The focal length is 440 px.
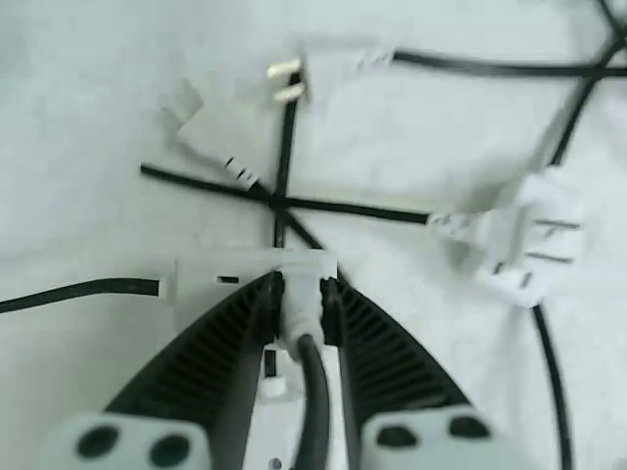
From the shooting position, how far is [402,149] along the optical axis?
0.613ft

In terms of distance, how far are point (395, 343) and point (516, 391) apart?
0.362 feet

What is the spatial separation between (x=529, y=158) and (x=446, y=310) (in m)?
0.073

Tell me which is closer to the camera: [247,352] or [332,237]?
[247,352]

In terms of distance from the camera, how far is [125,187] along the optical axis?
0.626 ft

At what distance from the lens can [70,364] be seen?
19.0 cm

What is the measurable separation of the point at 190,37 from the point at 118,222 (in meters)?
0.085

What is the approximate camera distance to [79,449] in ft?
0.228

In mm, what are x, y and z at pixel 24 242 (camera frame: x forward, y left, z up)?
(192, 129, -3)

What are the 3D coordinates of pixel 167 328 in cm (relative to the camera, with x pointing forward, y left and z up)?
(19.0, 6.6, -4.0)

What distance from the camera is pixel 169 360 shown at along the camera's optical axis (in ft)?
0.310

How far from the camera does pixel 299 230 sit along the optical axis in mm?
181

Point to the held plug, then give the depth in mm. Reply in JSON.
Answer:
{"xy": [296, 306], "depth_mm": 125}

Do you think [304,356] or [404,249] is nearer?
[304,356]

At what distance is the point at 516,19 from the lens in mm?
184

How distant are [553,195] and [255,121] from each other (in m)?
0.122

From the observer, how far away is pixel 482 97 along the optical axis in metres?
0.185
